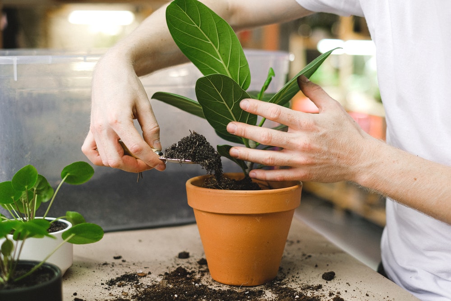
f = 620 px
the terracotta pot at (244, 228) real width: 148 mm
the clay pot rim estimated length: 145 mm
the terracotta pot at (244, 228) camera distance: 814 mm
the metal scoop at (160, 155) depth (from camera): 819 mm
